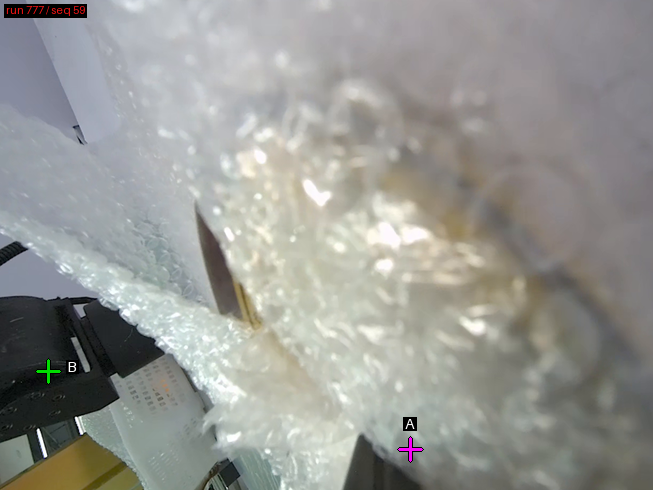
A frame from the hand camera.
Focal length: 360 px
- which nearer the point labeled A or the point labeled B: The point labeled A.
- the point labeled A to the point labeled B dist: 0.27 m.
